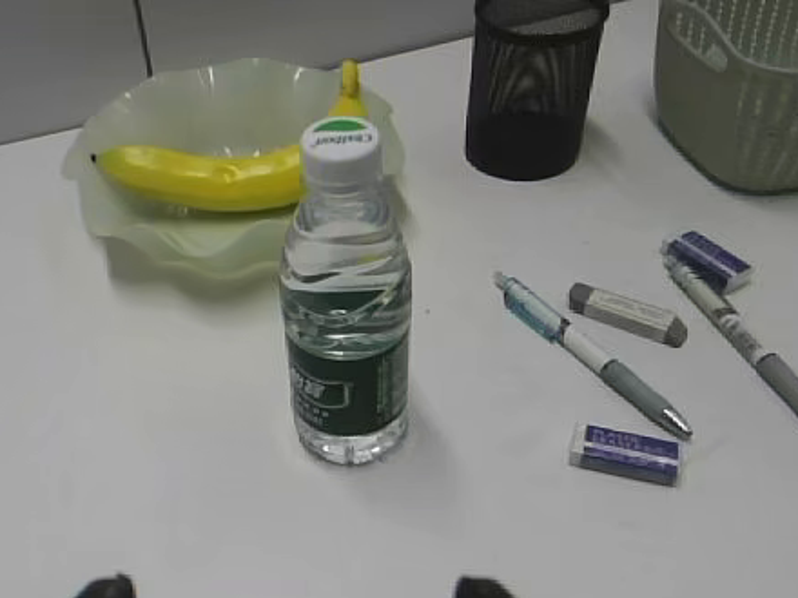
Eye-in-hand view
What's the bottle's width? 5.4 cm
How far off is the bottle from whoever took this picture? 35.8 cm
